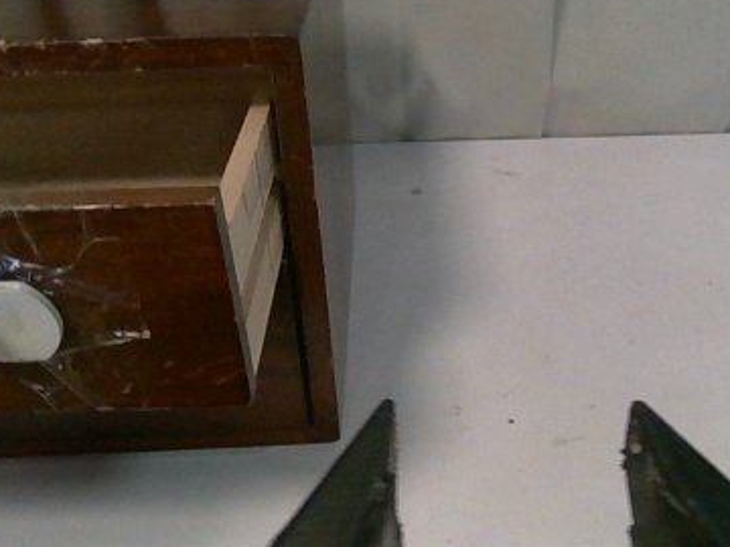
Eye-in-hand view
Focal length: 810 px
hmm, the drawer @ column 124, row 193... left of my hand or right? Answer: Left
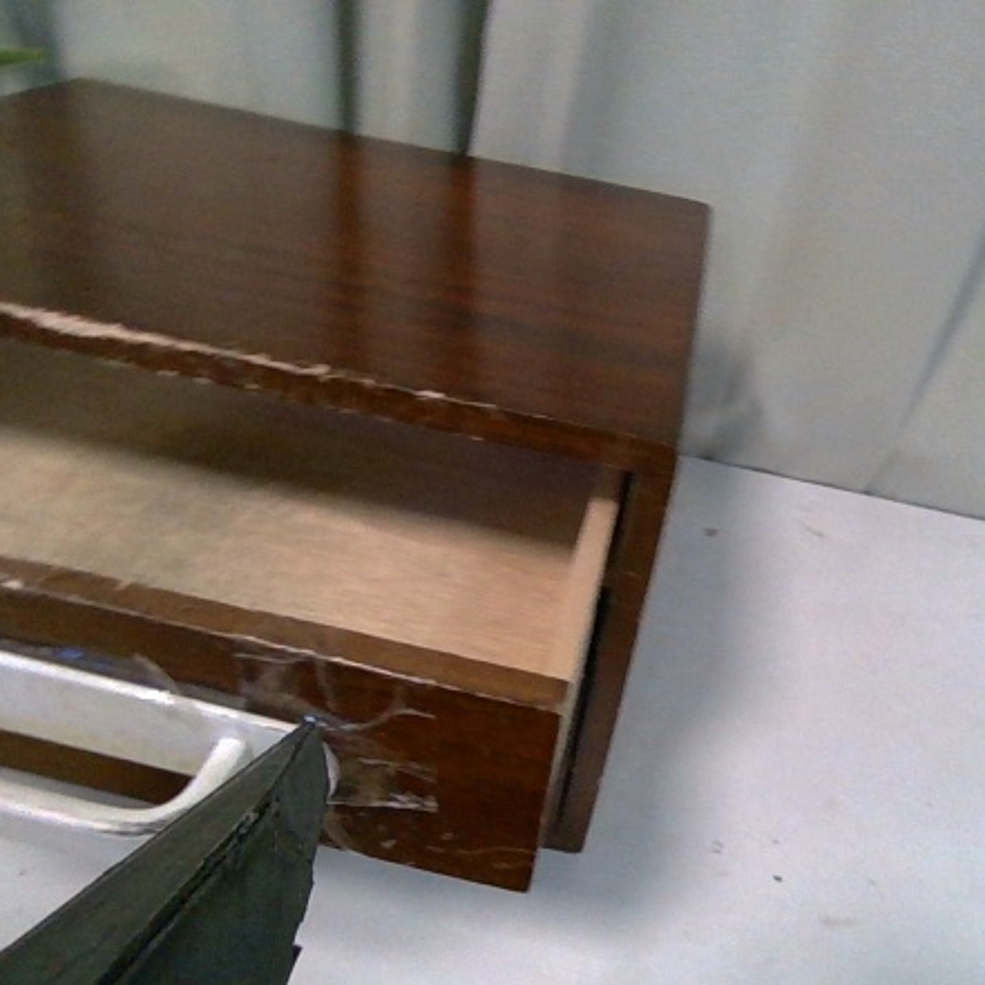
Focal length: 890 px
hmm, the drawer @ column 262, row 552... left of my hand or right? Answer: Left
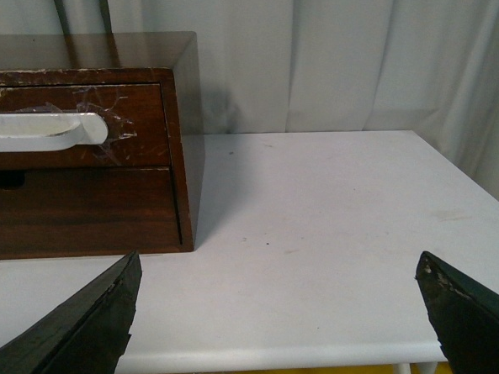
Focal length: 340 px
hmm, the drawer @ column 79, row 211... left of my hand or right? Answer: Left
